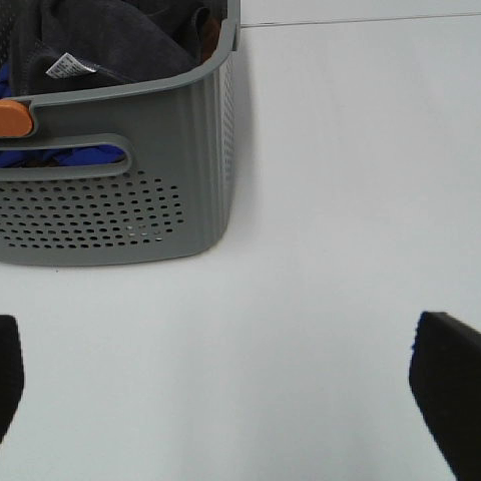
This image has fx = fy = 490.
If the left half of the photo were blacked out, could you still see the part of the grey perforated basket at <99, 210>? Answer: no
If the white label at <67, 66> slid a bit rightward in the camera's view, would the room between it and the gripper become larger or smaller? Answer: smaller
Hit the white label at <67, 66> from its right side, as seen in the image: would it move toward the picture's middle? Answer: no
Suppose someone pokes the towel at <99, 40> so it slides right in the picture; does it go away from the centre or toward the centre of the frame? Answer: toward the centre
